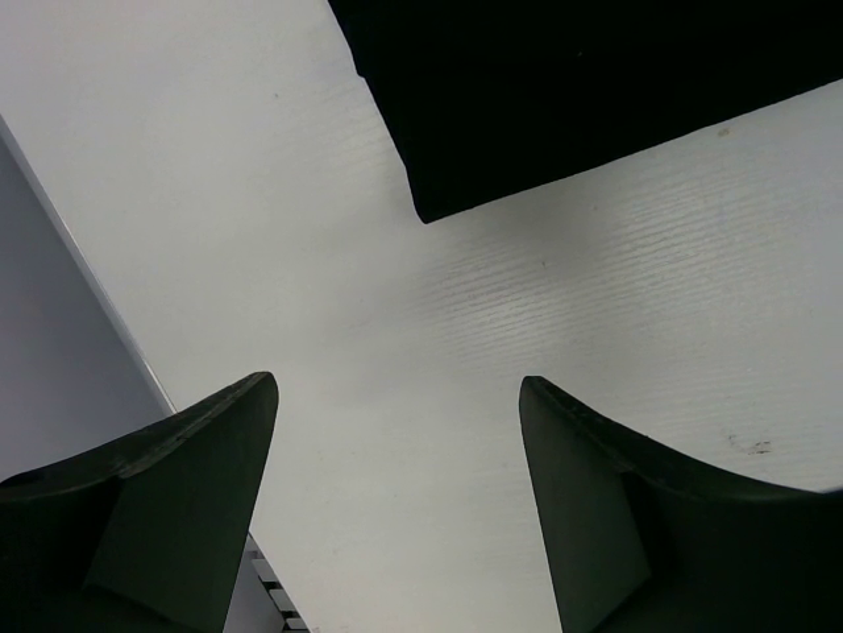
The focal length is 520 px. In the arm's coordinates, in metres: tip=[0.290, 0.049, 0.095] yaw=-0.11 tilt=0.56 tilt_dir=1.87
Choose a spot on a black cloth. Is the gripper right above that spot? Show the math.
Black cloth: pixel (505, 98)
Spot straight below the gripper: (450, 297)
Gap right in the picture ≈ 0.019 m
Gap up in the picture ≈ 0.079 m
Picture right, in the arm's axes = (cos(yaw), sin(yaw)) = (cos(-0.11), sin(-0.11)) = (0.994, -0.110)
Picture up, in the arm's axes = (-sin(yaw), cos(yaw)) = (0.110, 0.994)
Move = gap right · picture right + gap up · picture up = 0.019 · (0.994, -0.110) + 0.079 · (0.110, 0.994) = (0.028, 0.076) m
New position = tip + move = (0.290, 0.049) + (0.028, 0.076) = (0.318, 0.125) m
Distance to move = √(0.028² + 0.076²) = 0.081 m
Lined up (within 0.02 m)? 0.081 ≥ 0.02, so no
